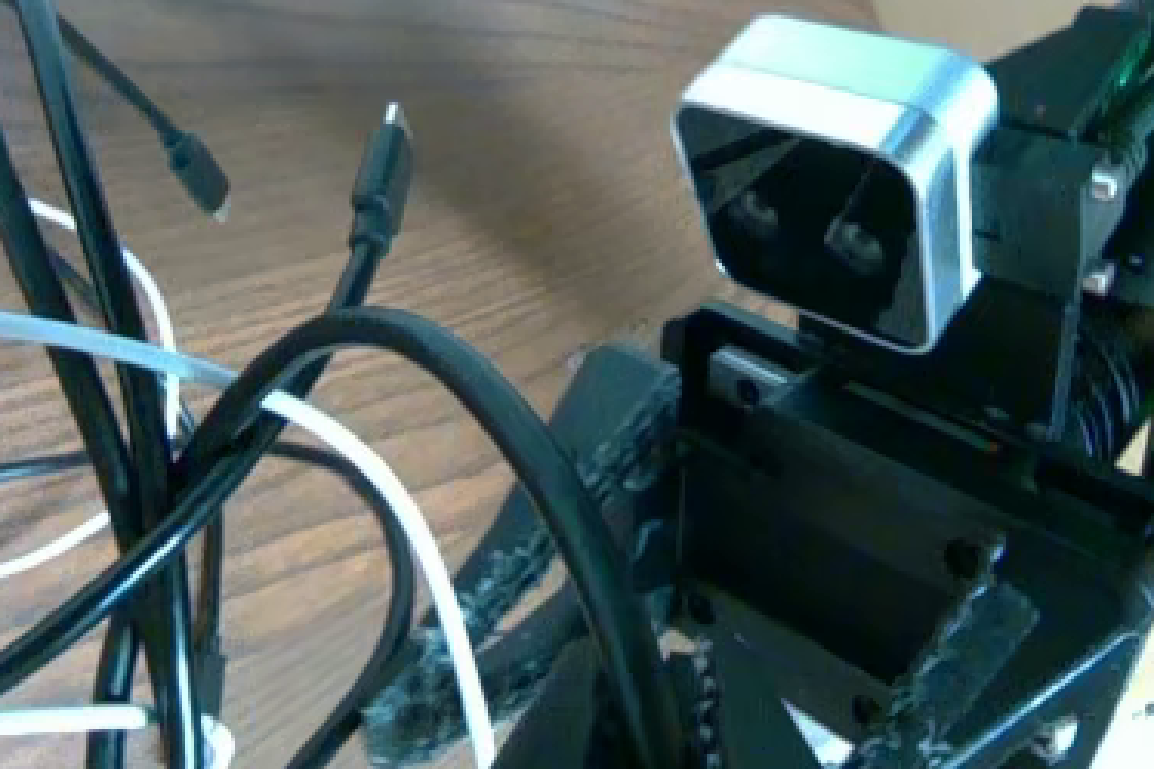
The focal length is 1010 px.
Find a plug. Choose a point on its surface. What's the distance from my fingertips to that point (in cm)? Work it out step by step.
Where the fingertips would meet: pixel (647, 696), depth ≈ 9.5 cm
Plug: pixel (195, 168), depth ≈ 37.0 cm
Forward = object depth - fingertip depth = 37.0 - 9.5 = 27.5 cm
Right of the fingertips ≈ -17.0 cm
Down from the fingertips ≈ -9.8 cm
Total distance = sqrt(forward^2 + right^2 + down^2) = sqrt(27.5^2 + (-17.0)^2 + (-9.8)^2) = 33.8 cm
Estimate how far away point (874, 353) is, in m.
0.171
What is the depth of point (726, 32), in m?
0.702
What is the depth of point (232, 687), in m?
0.340
